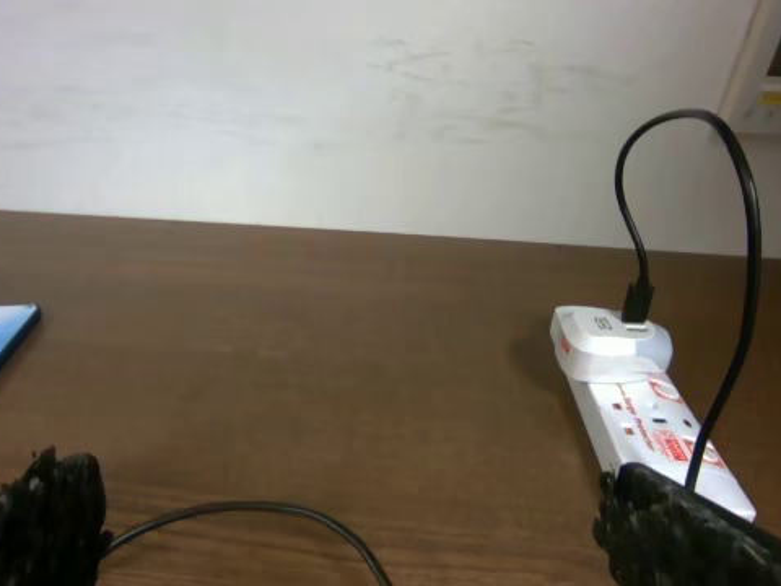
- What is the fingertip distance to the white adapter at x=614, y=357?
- ~29.9 cm
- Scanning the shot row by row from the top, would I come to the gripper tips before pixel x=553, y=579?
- yes
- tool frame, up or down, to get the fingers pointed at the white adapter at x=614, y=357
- down
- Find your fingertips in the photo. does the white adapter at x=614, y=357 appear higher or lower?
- higher
